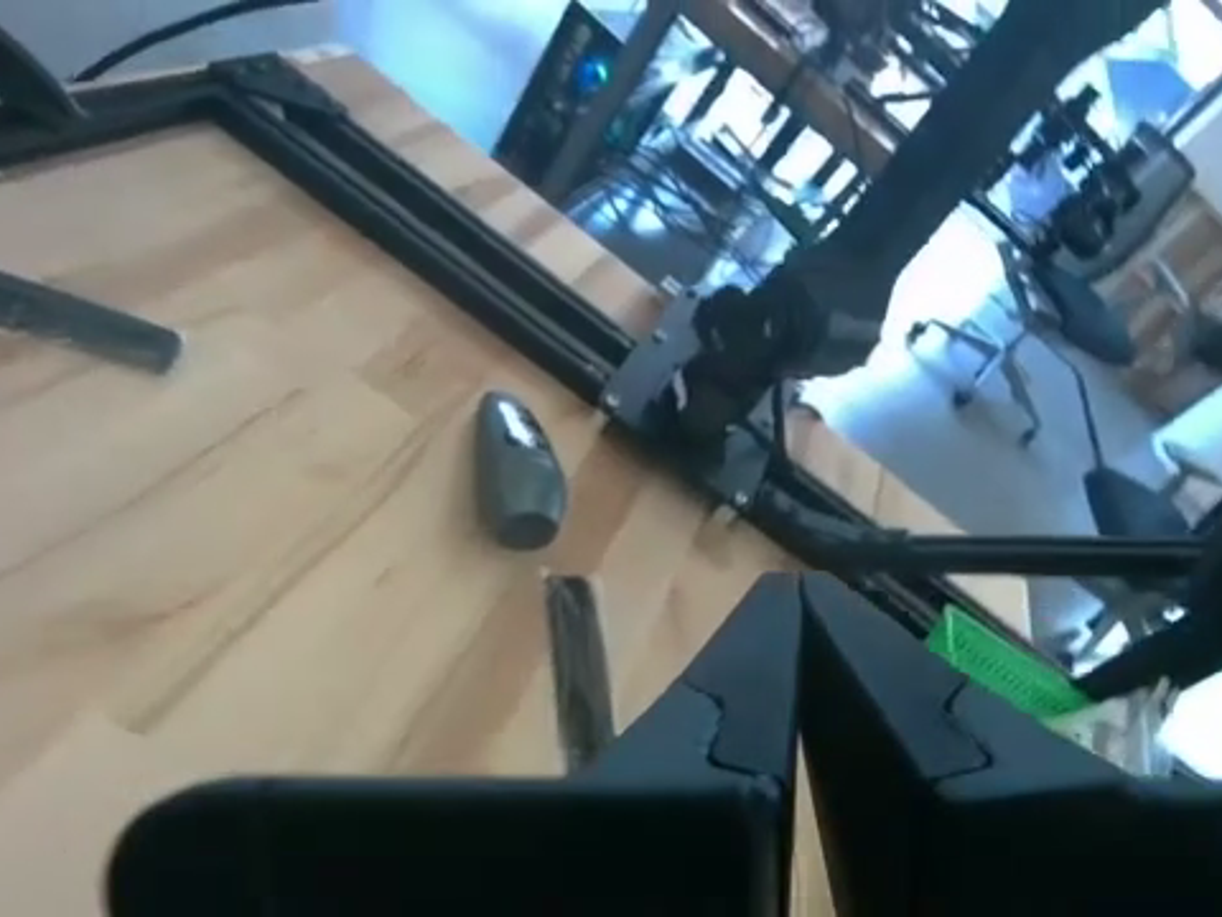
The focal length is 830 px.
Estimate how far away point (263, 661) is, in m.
0.334
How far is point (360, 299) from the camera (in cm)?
49.8
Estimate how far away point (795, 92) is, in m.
1.582
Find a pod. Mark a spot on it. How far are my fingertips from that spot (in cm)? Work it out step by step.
Where the fingertips would meet: pixel (807, 610), depth ≈ 11.0 cm
Pod: pixel (518, 467), depth ≈ 43.7 cm
Forward = object depth − fingertip depth = 43.7 − 11.0 = 32.7 cm
Right of the fingertips ≈ -12.3 cm
Down from the fingertips ≈ -1.9 cm
Distance = √(forward² + right² + down²) = √(32.7² + (-12.3)² + (-1.9)²) = 35.0 cm
